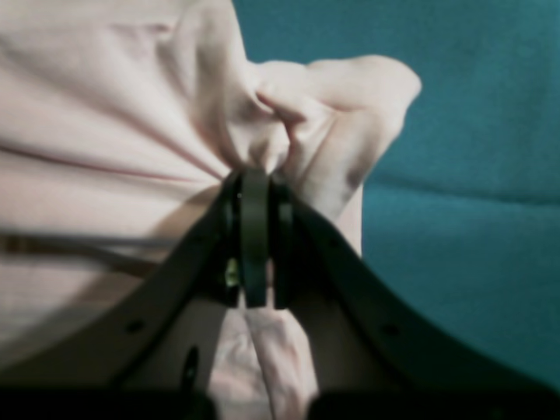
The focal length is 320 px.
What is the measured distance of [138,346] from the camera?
0.053m

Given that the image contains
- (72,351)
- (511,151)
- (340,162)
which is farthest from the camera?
(511,151)

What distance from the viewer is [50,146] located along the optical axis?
0.402 ft

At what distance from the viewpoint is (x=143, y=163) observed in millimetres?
130

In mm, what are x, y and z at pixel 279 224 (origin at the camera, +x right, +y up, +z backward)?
(0, -4, -95)

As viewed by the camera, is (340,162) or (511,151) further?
(511,151)

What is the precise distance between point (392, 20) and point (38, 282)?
0.649ft

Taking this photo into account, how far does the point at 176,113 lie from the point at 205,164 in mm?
24

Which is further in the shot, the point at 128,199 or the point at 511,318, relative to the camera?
the point at 511,318

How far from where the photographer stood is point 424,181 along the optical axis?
0.532 ft

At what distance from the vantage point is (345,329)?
0.066 m

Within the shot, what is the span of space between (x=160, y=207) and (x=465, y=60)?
6.27 inches

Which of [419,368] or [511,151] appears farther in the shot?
[511,151]

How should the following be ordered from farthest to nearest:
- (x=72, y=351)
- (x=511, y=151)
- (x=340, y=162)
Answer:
1. (x=511, y=151)
2. (x=340, y=162)
3. (x=72, y=351)

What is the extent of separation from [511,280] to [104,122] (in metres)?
0.216

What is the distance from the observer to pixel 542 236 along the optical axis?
0.177 metres

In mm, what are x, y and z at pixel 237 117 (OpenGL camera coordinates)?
(-17, 37, -128)

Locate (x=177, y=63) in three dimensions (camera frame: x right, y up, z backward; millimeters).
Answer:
(-42, 60, -128)

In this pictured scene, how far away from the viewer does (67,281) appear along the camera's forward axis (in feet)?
0.447

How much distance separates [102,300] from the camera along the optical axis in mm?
139

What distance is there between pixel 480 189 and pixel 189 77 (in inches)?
5.95

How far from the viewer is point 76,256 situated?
0.443ft

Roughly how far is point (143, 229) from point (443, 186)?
144 millimetres
